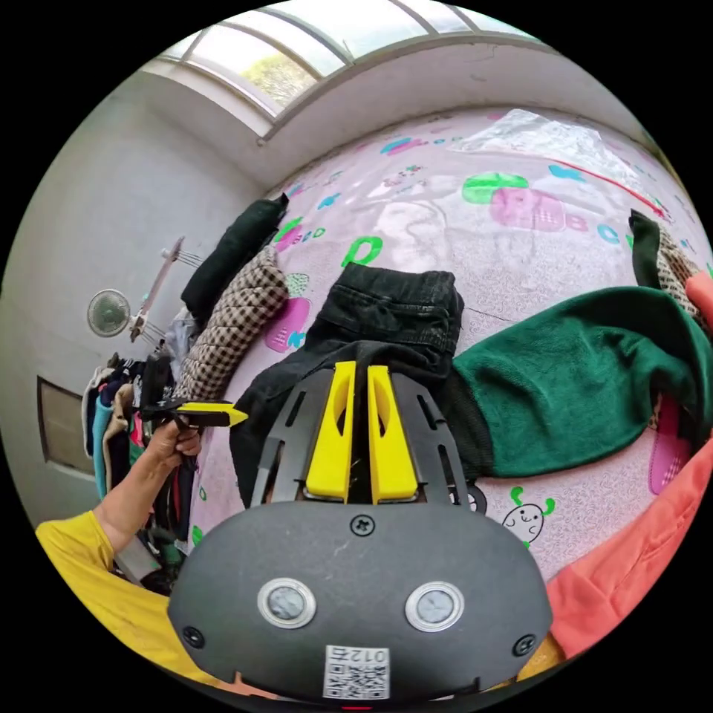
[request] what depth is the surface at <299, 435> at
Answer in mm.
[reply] The depth is 74 millimetres.
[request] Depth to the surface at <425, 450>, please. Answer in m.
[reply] Close to 0.069 metres.
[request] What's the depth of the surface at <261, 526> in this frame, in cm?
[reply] I'd say 4.0 centimetres.
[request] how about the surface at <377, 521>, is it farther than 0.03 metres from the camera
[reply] Yes
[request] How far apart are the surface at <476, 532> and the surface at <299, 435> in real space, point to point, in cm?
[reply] I get 6.7 centimetres.
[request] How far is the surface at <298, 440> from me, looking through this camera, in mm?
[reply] Close to 72 millimetres.
